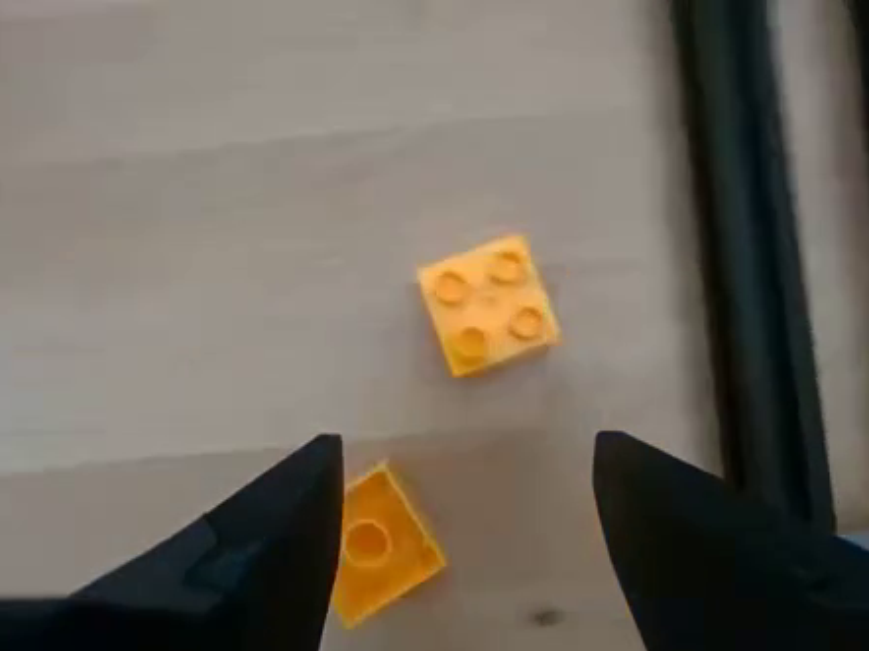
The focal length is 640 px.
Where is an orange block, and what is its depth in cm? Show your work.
Location: (488, 305)
Edge pixels: (435, 326), (542, 285)
Apparent size = √((542 − 435)² + (326 − 285)²) = 115 px
Physical size ≈ 3.2 cm
Distance = focal length × physical size ÷ apparent size = 640 × 3.2 ÷ 115 = 17.8 cm
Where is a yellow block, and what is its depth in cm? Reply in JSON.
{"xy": [392, 553], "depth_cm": 17.4}
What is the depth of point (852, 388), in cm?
19.3
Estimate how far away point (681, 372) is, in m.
0.196
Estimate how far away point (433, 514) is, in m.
0.196
